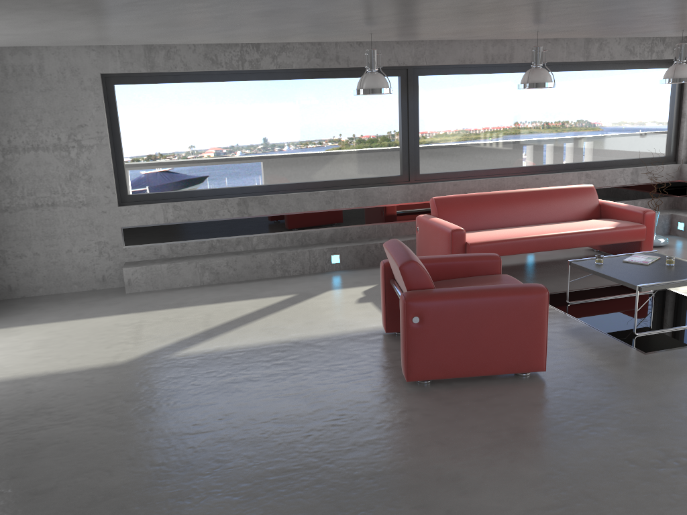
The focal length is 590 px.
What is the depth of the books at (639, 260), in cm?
569.6
